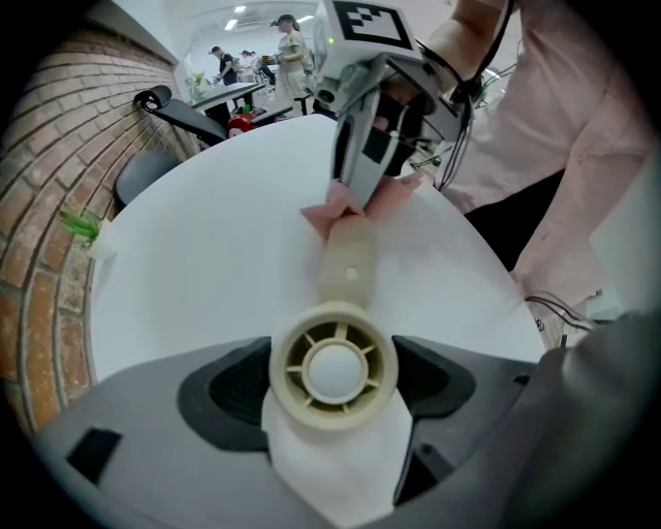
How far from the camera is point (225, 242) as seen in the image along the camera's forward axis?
14.5 cm

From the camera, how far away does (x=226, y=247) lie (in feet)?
0.468

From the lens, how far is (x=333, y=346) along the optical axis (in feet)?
0.278

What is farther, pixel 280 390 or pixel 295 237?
pixel 295 237

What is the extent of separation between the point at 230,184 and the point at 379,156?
19.5cm

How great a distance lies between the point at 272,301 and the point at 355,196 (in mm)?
115

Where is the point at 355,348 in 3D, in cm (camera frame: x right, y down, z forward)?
(1.4, 5.1, 8.5)

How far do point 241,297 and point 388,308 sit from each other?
5.11 inches

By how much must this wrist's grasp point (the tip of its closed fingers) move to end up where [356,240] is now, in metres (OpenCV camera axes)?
(0.012, -0.071, 0.008)

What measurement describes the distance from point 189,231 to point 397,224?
24.6 centimetres

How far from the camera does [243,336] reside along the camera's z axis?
0.112m

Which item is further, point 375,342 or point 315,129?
point 315,129

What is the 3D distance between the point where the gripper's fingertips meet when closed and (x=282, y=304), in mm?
54

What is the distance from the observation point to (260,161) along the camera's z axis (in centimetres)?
20.2

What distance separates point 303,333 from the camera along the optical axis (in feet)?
0.287

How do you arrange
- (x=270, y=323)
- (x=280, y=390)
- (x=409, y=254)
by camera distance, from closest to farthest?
1. (x=280, y=390)
2. (x=270, y=323)
3. (x=409, y=254)

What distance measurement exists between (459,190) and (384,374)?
0.272m

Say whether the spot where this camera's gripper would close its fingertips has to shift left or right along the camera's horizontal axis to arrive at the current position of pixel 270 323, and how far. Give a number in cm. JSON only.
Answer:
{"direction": "left", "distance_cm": 5.8}

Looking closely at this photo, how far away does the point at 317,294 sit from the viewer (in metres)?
0.130

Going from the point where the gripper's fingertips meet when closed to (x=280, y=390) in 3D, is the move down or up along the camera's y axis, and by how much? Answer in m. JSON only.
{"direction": "down", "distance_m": 0.020}

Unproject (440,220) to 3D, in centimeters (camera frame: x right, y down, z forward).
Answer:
(13.9, -5.4, 17.0)

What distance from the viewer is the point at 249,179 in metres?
0.185

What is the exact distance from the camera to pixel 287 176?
188 mm

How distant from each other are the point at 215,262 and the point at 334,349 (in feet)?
0.456

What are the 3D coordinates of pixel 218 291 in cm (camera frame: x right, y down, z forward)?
(-10.5, 2.7, 12.4)

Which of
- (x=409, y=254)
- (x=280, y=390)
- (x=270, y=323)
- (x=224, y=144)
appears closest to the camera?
(x=280, y=390)

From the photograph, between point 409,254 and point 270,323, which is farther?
point 409,254
